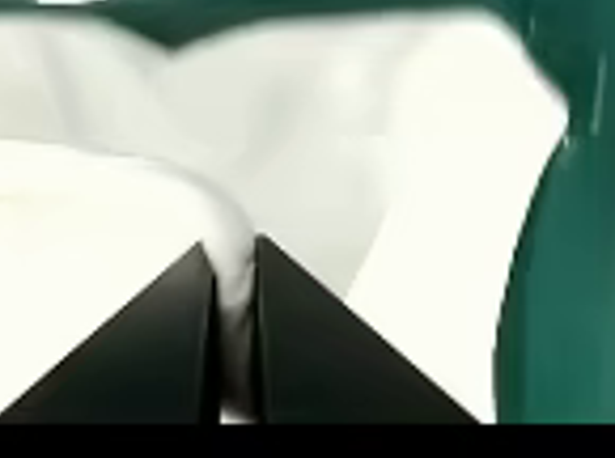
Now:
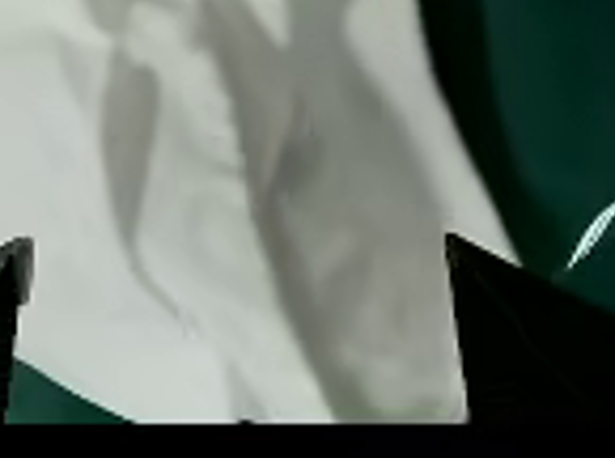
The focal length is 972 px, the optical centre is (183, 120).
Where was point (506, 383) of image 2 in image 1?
on the gripper
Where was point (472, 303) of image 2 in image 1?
on the gripper
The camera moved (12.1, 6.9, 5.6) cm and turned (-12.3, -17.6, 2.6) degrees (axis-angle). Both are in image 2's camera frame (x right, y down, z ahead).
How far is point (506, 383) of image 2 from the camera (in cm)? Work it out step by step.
In image 1: it moves with the camera, so can't triangulate
Estimated depth ~ 13.9 cm
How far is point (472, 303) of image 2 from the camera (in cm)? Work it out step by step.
In image 1: it moves with the camera, so can't triangulate
Estimated depth ~ 15.1 cm
